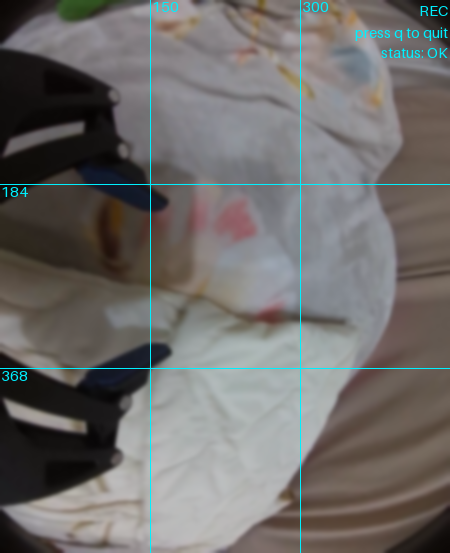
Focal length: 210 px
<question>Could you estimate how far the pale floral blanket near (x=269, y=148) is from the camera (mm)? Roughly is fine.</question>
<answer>183</answer>
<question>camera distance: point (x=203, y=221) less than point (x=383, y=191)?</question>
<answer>yep</answer>
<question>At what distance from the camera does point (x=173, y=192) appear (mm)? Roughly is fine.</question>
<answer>141</answer>
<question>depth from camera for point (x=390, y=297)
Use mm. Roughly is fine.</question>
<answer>244</answer>
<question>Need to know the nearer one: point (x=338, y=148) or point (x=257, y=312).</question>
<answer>point (x=257, y=312)</answer>
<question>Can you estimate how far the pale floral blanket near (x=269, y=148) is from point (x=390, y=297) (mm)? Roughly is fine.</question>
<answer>261</answer>
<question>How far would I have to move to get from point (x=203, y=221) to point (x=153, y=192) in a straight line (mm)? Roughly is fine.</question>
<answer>64</answer>
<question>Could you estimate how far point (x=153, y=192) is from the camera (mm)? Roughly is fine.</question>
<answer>94</answer>
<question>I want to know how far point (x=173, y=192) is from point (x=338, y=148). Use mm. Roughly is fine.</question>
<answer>247</answer>
